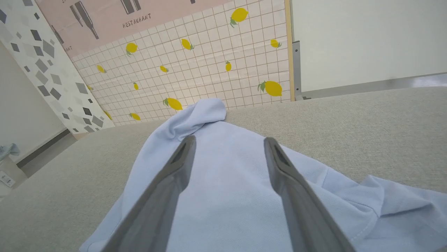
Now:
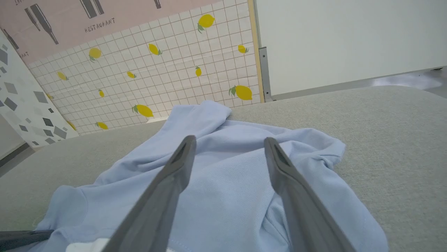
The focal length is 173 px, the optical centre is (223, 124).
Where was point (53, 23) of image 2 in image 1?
[95, 19]
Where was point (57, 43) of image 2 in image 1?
[97, 38]
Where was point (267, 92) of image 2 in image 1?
[297, 88]
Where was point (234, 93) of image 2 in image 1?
[263, 89]
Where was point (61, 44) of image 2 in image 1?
[101, 39]
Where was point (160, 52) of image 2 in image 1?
[192, 47]
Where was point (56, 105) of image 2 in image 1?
[94, 96]
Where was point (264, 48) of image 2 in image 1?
[298, 42]
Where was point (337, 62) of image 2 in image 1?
[378, 57]
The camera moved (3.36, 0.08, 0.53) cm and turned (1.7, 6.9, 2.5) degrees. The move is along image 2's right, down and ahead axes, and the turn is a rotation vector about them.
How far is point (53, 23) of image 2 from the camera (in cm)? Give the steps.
Match in image 1: (95, 19)
Lens distortion: too large to triangulate
Depth by eye ~ 78.1 cm
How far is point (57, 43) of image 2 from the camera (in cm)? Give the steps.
Match in image 1: (97, 38)
Lens distortion: too large to triangulate
Depth by eye ~ 83.4 cm
